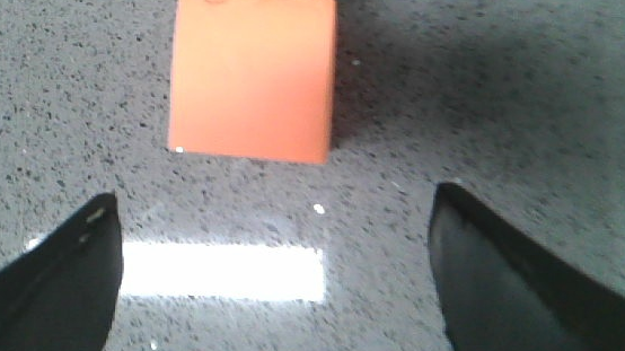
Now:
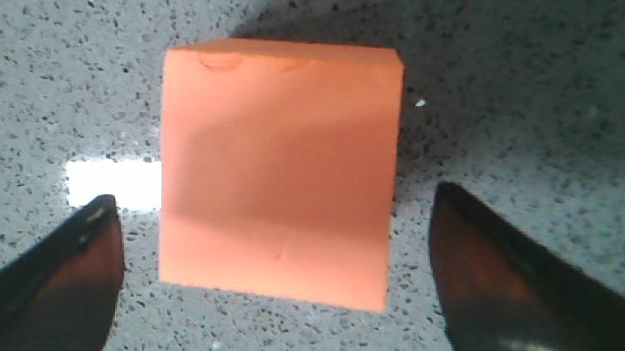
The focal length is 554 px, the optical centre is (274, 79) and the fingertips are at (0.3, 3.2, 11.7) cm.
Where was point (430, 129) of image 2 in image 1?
[363, 81]
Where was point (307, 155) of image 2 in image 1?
[272, 59]
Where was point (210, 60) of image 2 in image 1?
out of view
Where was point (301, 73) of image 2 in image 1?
[269, 5]
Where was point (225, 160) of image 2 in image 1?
[217, 63]
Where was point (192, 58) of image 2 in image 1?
out of view
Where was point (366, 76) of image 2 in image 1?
[311, 6]
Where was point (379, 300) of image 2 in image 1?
[320, 157]
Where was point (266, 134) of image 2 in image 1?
[245, 45]
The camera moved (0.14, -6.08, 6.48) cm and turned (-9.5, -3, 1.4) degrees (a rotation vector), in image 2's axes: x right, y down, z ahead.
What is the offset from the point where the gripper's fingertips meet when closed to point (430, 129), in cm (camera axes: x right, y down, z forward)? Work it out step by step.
Same point in image 1: (363, 81)
Lens distortion: small
With the camera's turn undone = (363, 81) rotated by (9.5, 3, -1.4) degrees = (393, -15)
Disparity in y = -15 - 129 = -144 px
Pixels from centre = -15 - 79 = -94 px
Depth = (focal length * move down - pixels from centre * move ahead) / disparity = (554 * (-6.08) - (-94) * 6.48) / (-144) = (-3368.32 - (-609.12)) / (-144) = -2759.2 / (-144) = 19.2 cm
Right of the camera = (x - centre x) * depth / focal length = (430 - 274) * 19.2 / 554 = 5.4 cm
Down from the camera = (y - centre y) * depth / focal length = (129 - 79) * 19.2 / 554 = 1.7 cm
From the fingertips = (right, down, depth) - fingertips = (5.4, 1.7, 19.2) - (0.3, 3.2, 11.7) = (5.1, -1.5, 7.5) cm
Would closing now pinch that exact spot? no
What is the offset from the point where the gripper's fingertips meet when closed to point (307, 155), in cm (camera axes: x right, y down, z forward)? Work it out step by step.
Same point in image 1: (272, 59)
Lens distortion: small
With the camera's turn undone = (272, 59) rotated by (9.5, 3, -1.4) degrees = (300, -35)
Disparity in y = -35 - 155 = -190 px
Pixels from centre = -35 - 79 = -114 px
Depth = (focal length * move down - pixels from centre * move ahead) / disparity = (554 * (-6.08) - (-114) * 6.48) / (-190) = (-3368.32 - (-738.72)) / (-190) = -2629.6 / (-190) = 13.8 cm
Right of the camera = (x - centre x) * depth / focal length = (307 - 274) * 13.8 / 554 = 0.8 cm
Down from the camera = (y - centre y) * depth / focal length = (155 - 79) * 13.8 / 554 = 1.9 cm
From the fingertips = (right, down, depth) - fingertips = (0.8, 1.9, 13.8) - (0.3, 3.2, 11.7) = (0.5, -1.3, 2.1) cm
Would closing now pinch that exact spot? no
